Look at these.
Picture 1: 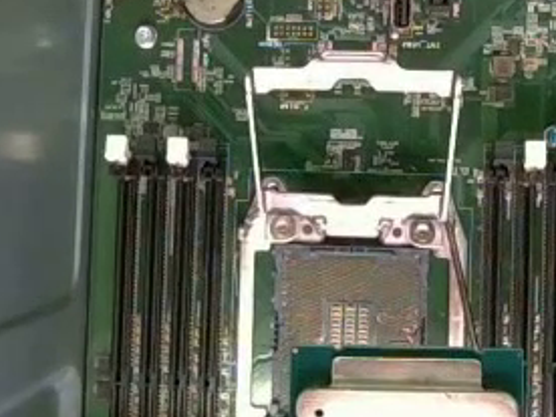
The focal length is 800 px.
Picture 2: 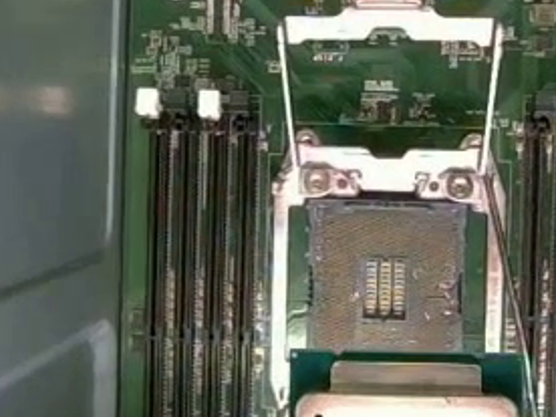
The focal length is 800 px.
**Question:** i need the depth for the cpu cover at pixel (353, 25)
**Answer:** The cpu cover at pixel (353, 25) has a depth from the camera of 21.2 cm.

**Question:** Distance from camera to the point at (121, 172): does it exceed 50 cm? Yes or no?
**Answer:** No

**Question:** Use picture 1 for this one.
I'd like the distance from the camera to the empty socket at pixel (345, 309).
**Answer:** The empty socket at pixel (345, 309) has a depth from the camera of 26.9 cm.

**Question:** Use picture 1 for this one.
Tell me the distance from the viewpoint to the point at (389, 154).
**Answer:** Relative to the camera, the point at (389, 154) sits at a depth of 26.9 cm.

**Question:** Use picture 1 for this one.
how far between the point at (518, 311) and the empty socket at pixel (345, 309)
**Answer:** The direct distance between the point at (518, 311) and the empty socket at pixel (345, 309) works out to 5.7 cm.

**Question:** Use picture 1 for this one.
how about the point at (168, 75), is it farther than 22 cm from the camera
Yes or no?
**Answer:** Yes

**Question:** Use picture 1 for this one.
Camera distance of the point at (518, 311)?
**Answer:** Seen from the camera, the point at (518, 311) lies at a depth of 26.3 cm.

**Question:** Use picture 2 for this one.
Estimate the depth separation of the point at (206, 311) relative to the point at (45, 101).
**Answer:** The extra depth of the point at (206, 311) over the point at (45, 101) is 5.4 cm.

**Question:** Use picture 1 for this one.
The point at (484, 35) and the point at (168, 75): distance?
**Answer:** The Euclidean distance from the point at (484, 35) to the point at (168, 75) measures 11.0 cm.

